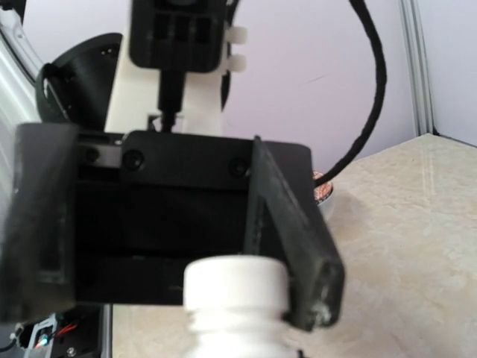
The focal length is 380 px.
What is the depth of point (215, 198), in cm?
14.6
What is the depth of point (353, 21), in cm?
72.3
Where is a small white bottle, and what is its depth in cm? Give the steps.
Pixel: (235, 294)
Endpoints: (185, 306), (288, 306)
Size in pixels = 288 - 185 = 103 px
Actual size ≈ 2.3 cm
Depth = focal length · actual size / size in pixels = 380 · 2.3 / 103 = 8.5 cm
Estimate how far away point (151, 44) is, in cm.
13.2
